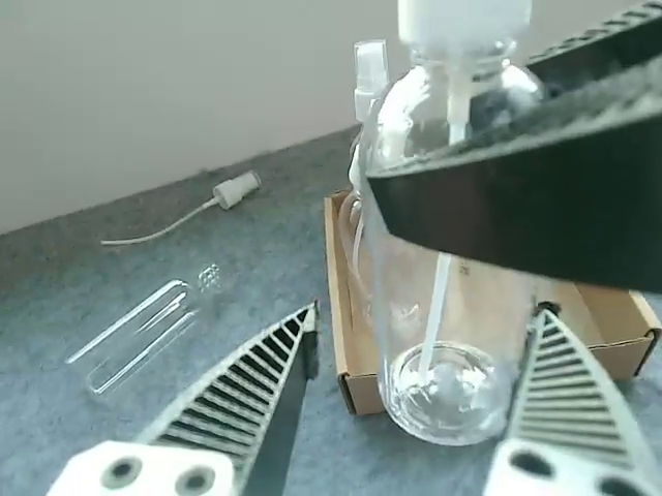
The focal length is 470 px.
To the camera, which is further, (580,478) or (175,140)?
(175,140)

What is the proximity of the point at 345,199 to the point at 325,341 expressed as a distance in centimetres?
14.0

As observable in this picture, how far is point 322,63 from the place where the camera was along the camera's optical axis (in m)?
0.439

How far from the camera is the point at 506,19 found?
0.280 ft

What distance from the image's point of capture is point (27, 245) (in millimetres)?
448

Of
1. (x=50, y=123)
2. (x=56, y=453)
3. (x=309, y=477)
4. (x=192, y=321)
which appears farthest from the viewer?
(x=50, y=123)

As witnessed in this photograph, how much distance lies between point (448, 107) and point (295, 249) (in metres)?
0.281

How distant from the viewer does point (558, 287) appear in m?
0.293

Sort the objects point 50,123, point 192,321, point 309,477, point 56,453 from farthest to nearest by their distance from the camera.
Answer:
1. point 50,123
2. point 192,321
3. point 56,453
4. point 309,477

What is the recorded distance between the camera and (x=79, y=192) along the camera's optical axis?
1.529 ft

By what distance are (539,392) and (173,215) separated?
1.314 feet

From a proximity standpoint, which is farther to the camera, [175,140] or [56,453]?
[175,140]

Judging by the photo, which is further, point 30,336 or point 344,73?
point 344,73

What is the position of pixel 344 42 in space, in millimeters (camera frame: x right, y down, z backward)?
(14, -189, -432)

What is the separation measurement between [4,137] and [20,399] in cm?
24.3

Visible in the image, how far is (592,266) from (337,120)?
0.433 metres

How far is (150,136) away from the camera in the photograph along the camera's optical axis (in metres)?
0.447

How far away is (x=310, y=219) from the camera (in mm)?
396

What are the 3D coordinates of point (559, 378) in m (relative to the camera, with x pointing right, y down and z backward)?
(0.045, 0.026, -0.093)

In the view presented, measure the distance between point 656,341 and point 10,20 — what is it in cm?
49.4

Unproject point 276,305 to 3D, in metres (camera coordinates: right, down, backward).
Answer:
(-0.038, 0.040, -0.330)

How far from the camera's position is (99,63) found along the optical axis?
400mm

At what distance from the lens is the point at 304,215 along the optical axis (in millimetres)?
401
